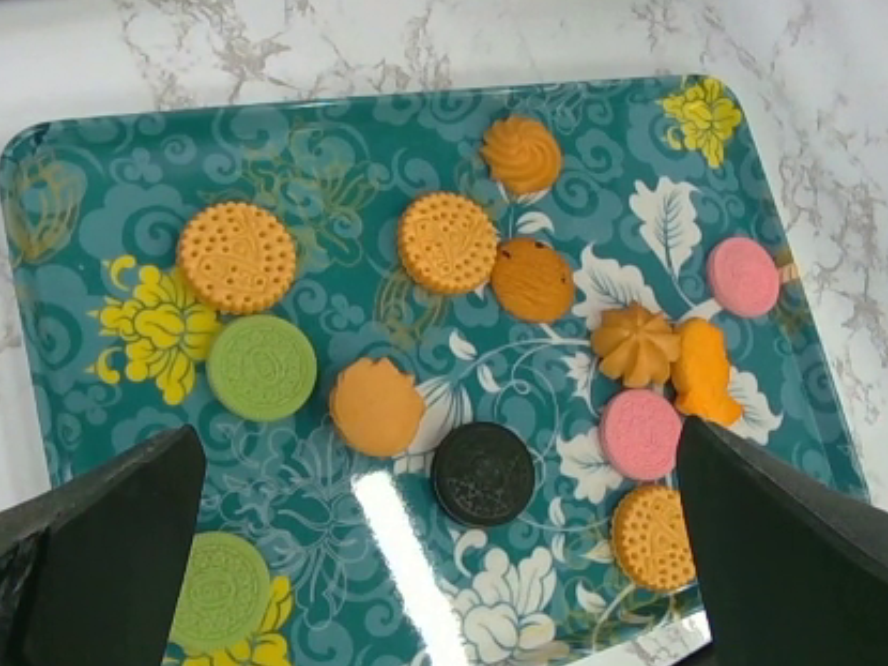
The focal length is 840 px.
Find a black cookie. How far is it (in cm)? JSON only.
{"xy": [482, 463], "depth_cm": 36.1}
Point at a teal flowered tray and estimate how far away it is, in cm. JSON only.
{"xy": [405, 613], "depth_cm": 34.8}
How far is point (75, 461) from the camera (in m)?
0.317
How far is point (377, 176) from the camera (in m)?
0.391
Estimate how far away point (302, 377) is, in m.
0.347
